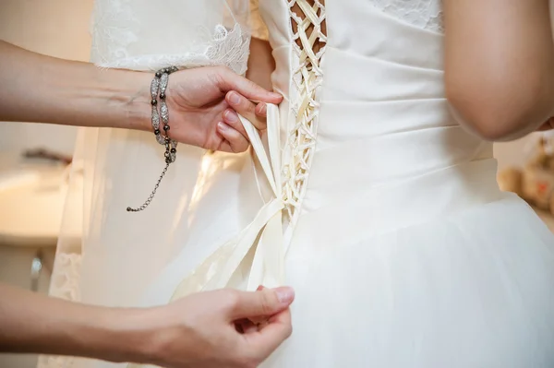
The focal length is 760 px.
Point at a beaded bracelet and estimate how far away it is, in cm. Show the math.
Location: (160, 135)
Opposite edges: (141, 210), (165, 68)
Size in the image = √((165 − 141)² + (210 − 68)²) = 144 px
True size ≈ 15.0 cm
Distance from the camera = focal length × true size / size in the image = 760 × 15.0 / 144 = 79.2 cm
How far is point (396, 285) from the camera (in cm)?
66.3
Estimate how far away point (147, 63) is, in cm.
75.4
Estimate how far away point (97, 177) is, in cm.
82.8
